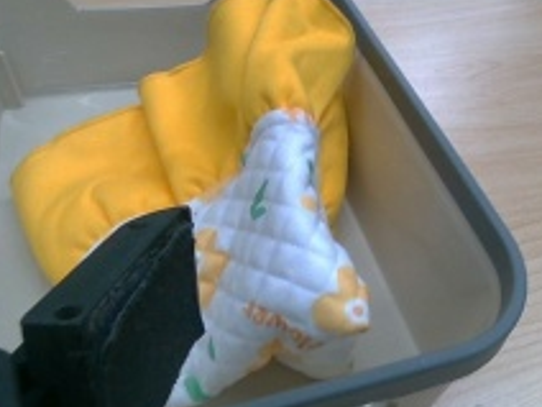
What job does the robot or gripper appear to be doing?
Handling fabric items in a bin
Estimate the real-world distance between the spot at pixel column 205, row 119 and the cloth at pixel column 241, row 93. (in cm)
3.5
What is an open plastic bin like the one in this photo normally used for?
It is normally used for holding, storing or carrying things.
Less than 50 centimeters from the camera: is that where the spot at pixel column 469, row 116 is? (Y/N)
Y.
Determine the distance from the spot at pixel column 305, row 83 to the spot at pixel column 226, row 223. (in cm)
6.6
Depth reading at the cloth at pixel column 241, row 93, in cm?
22.8
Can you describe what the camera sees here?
A bin with a dark grey rim sits on a light wood-grain surface. Inside it are a bunched-up yellow fabric item and a white quilted fabric piece with a flower print. A black gripper part reaches in from the lower left.
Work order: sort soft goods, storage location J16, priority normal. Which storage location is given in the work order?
J16
